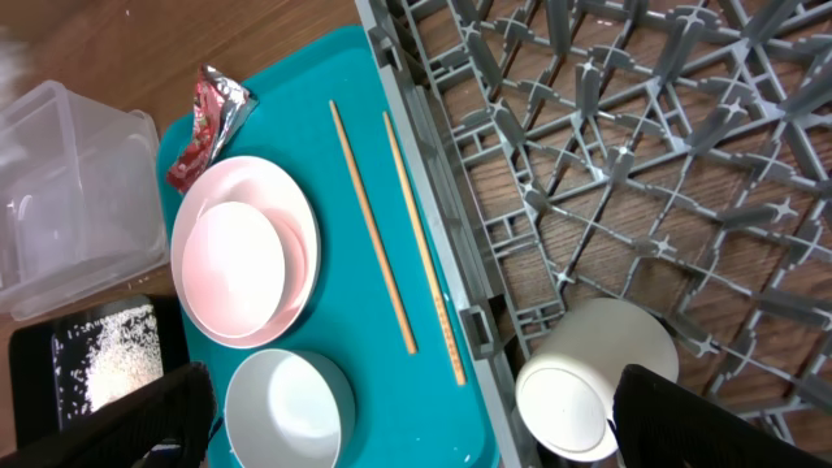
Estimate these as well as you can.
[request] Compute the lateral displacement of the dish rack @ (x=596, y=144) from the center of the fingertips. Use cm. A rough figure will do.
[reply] Approximately 13 cm to the right.
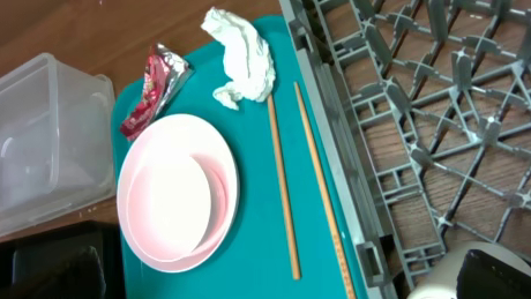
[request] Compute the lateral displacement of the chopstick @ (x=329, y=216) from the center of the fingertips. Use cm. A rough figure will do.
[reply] Approximately 5 cm to the right.
